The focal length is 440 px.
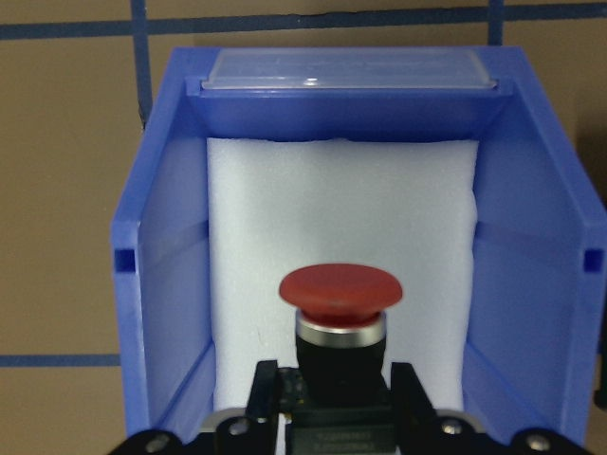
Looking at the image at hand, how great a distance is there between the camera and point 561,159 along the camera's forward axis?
19.6 centimetres

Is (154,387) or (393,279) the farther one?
(154,387)

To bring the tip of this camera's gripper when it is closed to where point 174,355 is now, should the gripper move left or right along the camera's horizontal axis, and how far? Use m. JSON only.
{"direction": "left", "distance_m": 0.080}

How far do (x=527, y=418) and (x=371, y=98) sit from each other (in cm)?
18.2

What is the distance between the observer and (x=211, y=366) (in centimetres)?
29.0

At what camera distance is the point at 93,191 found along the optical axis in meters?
0.313

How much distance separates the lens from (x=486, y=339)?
26.7 cm

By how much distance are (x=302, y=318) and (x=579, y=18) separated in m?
0.297

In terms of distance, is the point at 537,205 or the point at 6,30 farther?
the point at 6,30

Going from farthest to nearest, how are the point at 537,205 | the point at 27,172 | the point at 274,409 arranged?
the point at 27,172
the point at 537,205
the point at 274,409

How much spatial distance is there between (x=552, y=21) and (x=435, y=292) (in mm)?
199

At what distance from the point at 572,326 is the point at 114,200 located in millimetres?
287

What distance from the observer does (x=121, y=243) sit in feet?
0.584

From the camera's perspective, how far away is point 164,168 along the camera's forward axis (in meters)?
0.207

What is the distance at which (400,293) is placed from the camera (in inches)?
5.56

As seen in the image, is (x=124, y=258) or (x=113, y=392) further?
(x=113, y=392)

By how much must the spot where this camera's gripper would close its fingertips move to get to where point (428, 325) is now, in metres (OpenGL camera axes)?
(0.069, -0.007, -0.133)

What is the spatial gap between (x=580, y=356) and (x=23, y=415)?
14.88 inches

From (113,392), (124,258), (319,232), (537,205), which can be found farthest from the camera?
(113,392)

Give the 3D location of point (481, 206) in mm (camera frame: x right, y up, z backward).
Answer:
(109, 14, -273)

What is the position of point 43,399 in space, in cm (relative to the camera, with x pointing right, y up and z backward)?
(-20.1, -13.0, -33.5)

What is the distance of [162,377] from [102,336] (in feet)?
0.474

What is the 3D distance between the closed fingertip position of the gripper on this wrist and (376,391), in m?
0.026

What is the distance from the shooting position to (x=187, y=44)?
0.980 feet

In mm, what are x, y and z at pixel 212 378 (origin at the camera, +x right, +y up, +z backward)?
(-62, -100, -293)

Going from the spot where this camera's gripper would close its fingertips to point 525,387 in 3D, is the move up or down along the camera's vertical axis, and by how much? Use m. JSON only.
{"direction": "down", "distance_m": 0.021}

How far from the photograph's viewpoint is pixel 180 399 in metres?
0.230
